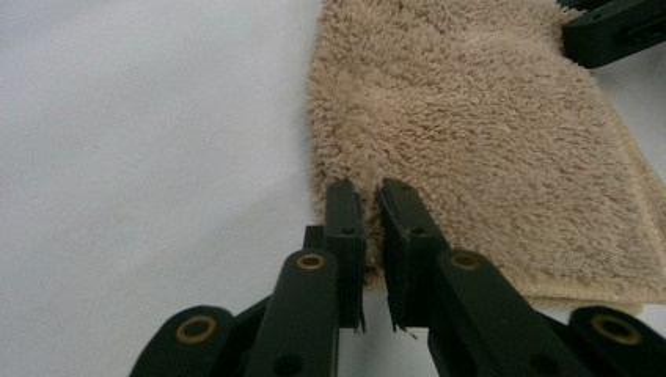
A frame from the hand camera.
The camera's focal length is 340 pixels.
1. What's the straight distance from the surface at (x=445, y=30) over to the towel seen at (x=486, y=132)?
Around 50 millimeters
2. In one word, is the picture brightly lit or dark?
Bright
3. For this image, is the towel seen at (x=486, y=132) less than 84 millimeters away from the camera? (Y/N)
N
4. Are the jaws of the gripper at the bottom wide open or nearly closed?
Nearly closed, with a narrow gap
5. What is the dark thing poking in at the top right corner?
It looks like part of another black robot gripper.
